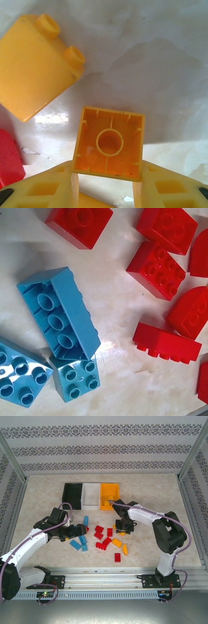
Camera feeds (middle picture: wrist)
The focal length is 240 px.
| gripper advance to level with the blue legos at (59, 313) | 7 centimeters. |
